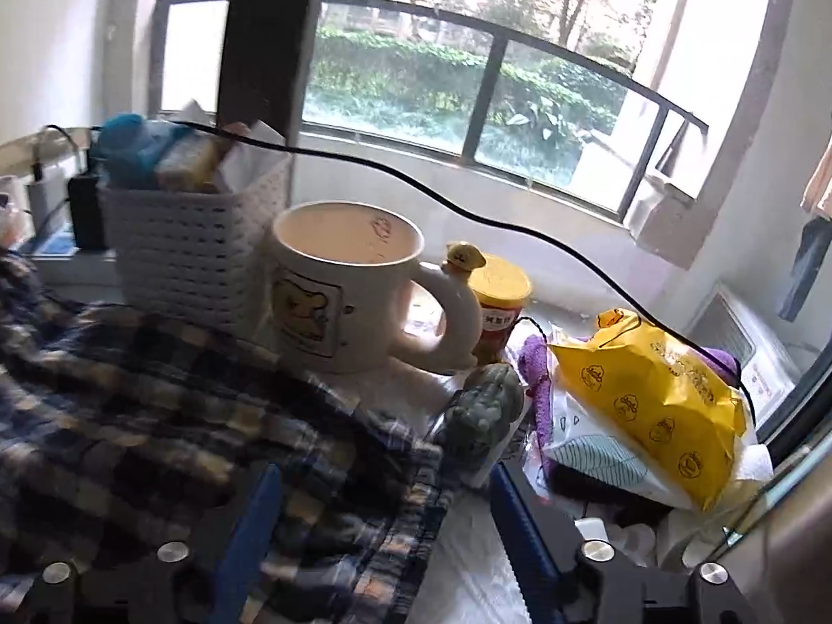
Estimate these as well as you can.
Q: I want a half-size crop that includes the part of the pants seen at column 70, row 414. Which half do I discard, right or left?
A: Right.
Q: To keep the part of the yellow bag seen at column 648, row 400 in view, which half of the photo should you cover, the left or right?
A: Left.
